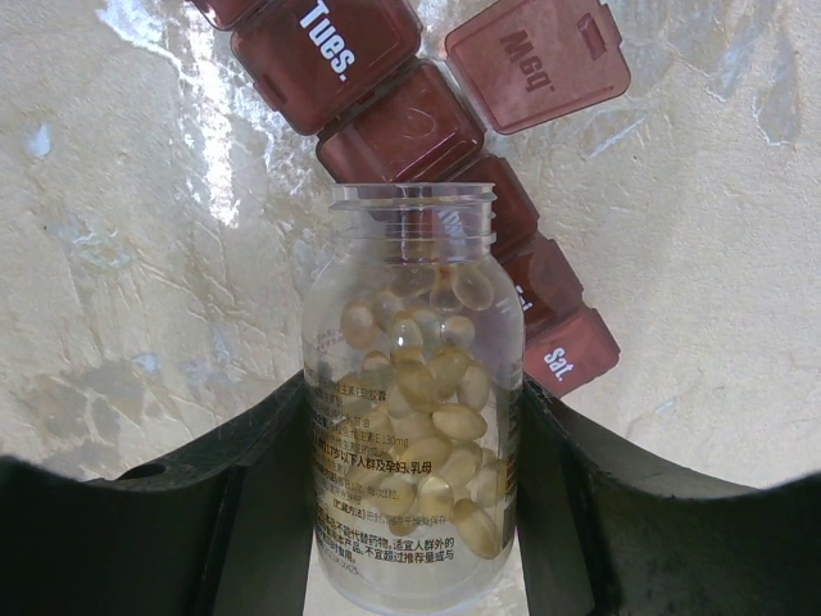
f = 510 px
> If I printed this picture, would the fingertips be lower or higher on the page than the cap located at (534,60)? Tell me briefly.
In the picture, the fingertips appear lower than the cap located at (534,60).
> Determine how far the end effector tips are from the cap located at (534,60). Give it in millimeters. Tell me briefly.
Approximately 88 mm.
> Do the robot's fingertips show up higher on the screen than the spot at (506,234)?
No.
